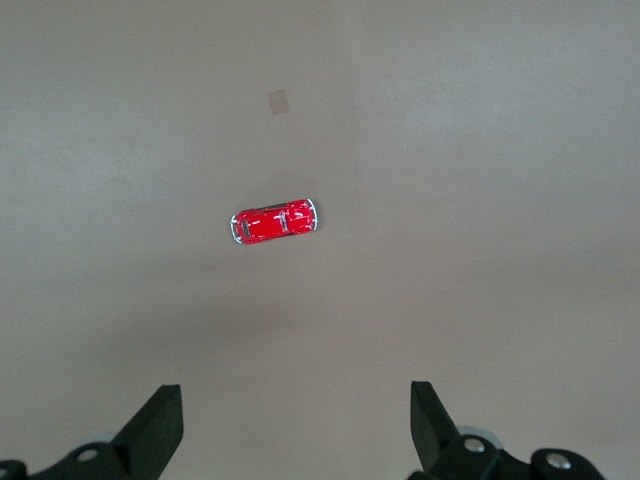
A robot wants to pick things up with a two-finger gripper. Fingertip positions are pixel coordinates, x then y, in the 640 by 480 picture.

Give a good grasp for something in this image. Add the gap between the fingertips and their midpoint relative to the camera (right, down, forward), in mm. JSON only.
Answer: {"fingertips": [[269, 199], [279, 243]], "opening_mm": 62, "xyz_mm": [-66, -31, 530]}

